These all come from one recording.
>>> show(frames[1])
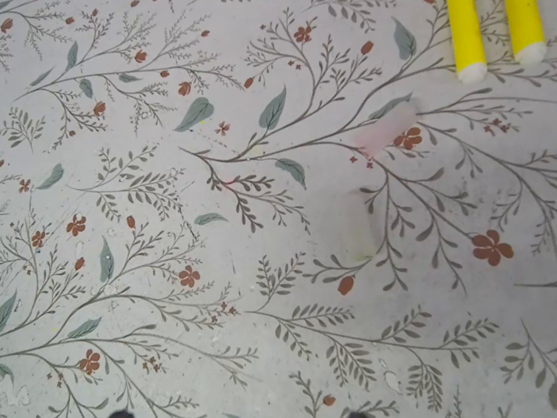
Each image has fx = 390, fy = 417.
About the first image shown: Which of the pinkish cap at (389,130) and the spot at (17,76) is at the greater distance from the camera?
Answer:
spot at (17,76)
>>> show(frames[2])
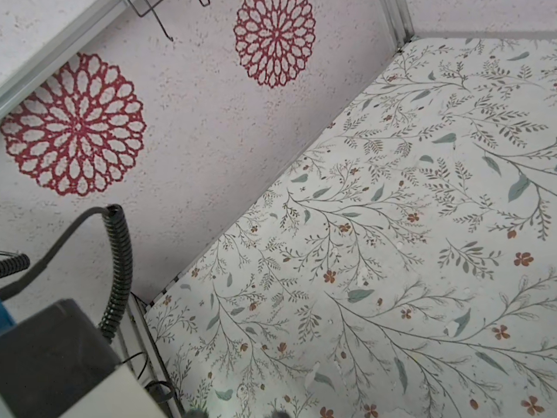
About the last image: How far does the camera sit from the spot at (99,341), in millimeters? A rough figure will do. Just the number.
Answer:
101
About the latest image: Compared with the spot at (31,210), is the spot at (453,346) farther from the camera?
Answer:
No.
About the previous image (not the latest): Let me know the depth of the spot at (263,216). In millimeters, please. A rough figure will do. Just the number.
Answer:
260
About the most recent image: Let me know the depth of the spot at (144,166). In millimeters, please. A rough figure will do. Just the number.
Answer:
653
